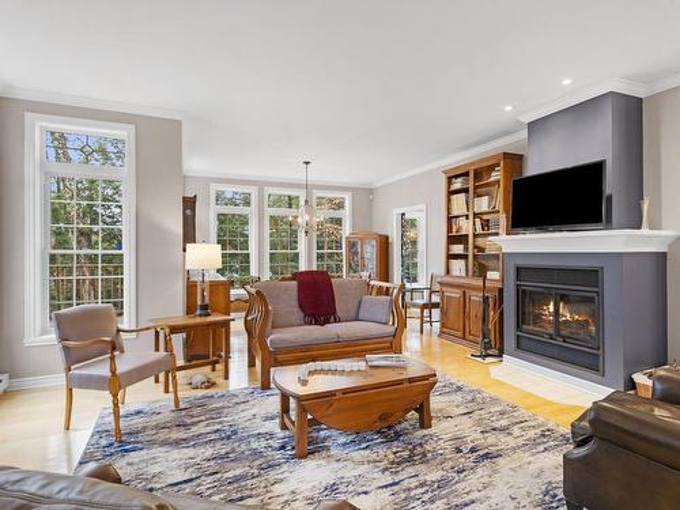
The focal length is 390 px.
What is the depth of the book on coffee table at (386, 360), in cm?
288.5
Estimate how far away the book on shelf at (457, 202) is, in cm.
577.3
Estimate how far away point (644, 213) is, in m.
3.41
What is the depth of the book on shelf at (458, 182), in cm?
576.6
